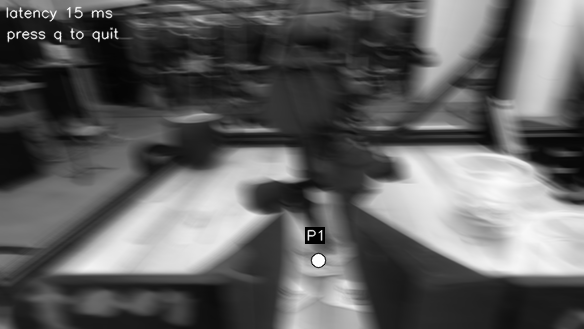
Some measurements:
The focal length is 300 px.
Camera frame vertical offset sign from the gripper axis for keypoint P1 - Down.
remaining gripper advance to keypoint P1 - 19.6 centimeters.
